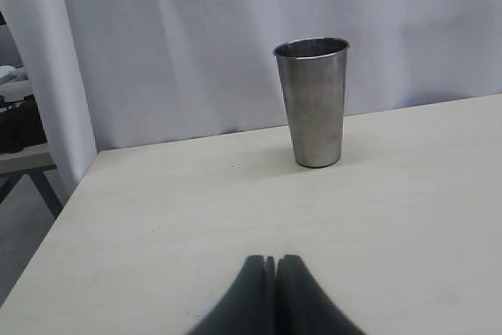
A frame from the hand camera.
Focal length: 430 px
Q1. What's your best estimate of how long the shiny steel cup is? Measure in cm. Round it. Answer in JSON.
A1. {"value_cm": 17}

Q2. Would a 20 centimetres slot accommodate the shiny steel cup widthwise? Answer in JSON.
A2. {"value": true}

